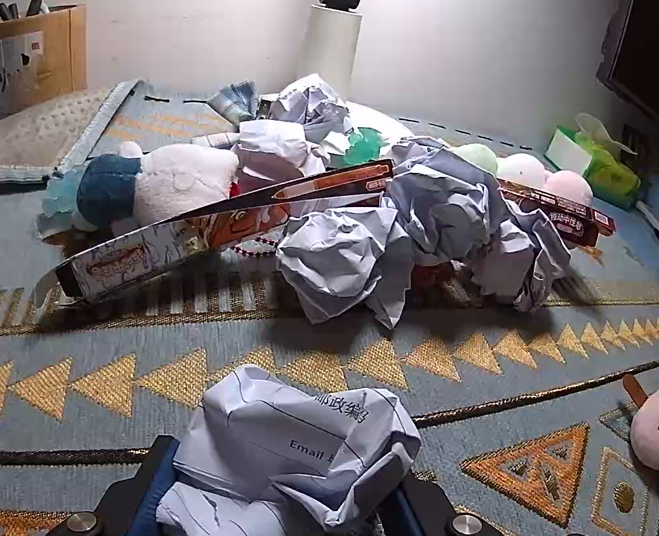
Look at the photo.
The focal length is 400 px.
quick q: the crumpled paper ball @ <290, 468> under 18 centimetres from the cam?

Yes.

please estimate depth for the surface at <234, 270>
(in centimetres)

18.8 centimetres.

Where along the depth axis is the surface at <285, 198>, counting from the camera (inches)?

6.9 inches.

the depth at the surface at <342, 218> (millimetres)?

163 millimetres.

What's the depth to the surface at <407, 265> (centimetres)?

17.3 centimetres.

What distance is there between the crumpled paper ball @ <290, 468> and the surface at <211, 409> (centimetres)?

2.7 centimetres.

